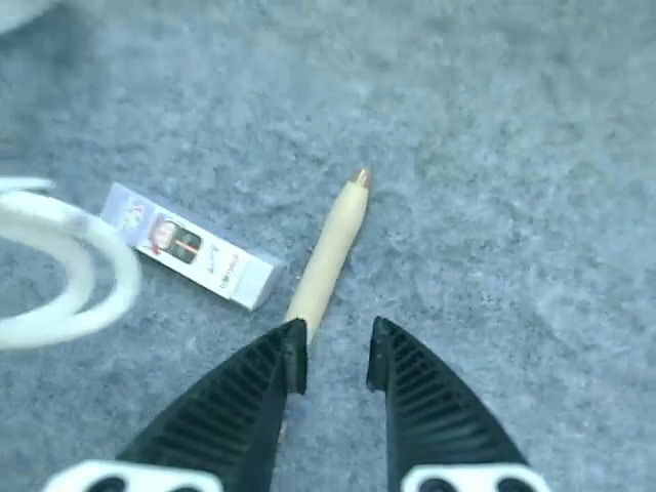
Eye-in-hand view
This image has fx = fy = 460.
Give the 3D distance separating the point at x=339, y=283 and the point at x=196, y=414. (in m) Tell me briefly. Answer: They're about 0.075 m apart.
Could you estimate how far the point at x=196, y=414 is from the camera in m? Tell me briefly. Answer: It's roughly 0.090 m from the lens.
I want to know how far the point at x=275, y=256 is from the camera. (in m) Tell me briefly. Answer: The depth is 0.159 m.
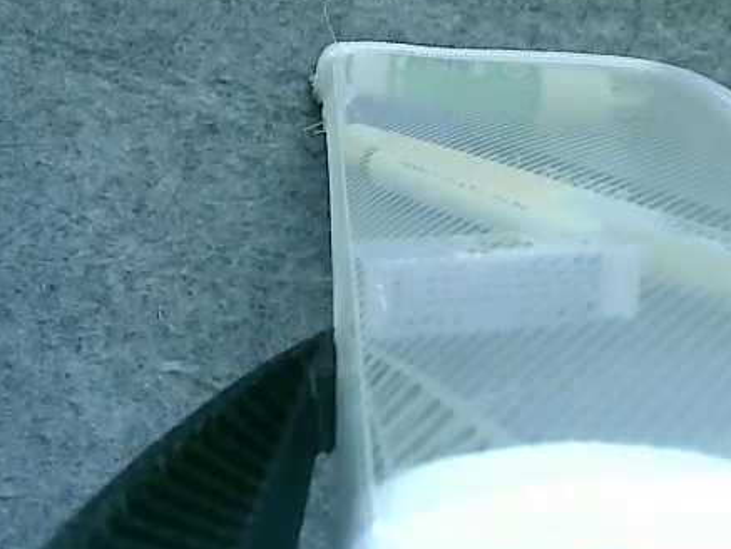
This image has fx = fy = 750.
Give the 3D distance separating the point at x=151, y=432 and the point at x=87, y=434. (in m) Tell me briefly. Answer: They're about 0.022 m apart.
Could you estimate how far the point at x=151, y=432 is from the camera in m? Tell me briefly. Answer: It's roughly 0.262 m from the lens.
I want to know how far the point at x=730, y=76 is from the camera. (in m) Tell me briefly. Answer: The depth is 0.245 m.
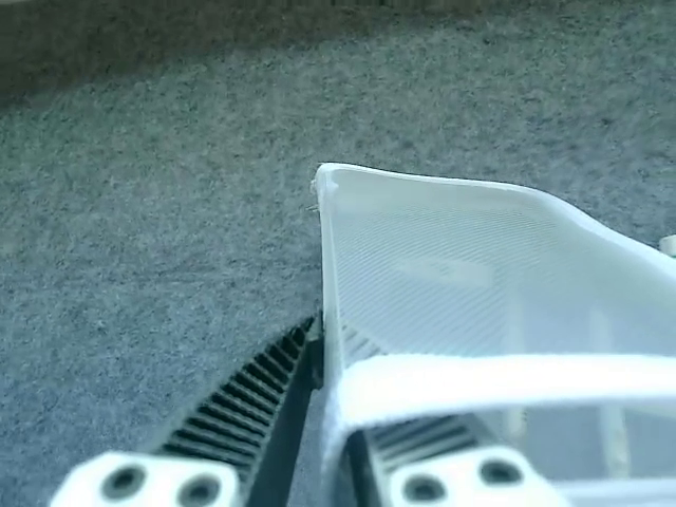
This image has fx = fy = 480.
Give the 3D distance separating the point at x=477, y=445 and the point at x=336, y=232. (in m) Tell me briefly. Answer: They're about 0.180 m apart.
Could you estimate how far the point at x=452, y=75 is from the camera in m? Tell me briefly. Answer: It's roughly 0.351 m from the lens.
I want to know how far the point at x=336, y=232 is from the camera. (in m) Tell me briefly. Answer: The depth is 0.255 m.
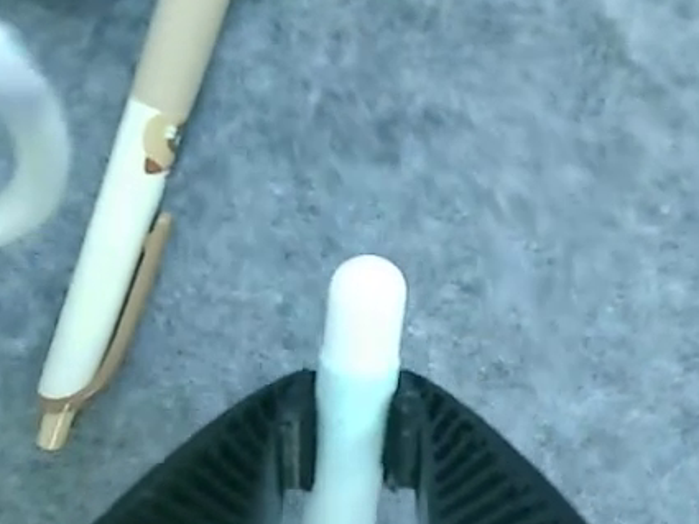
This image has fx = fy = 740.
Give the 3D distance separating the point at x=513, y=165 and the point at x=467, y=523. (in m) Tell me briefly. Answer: They're about 0.069 m apart.
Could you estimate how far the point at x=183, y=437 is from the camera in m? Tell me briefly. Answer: It's roughly 0.162 m from the lens.
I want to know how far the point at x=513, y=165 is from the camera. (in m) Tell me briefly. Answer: The depth is 0.136 m.
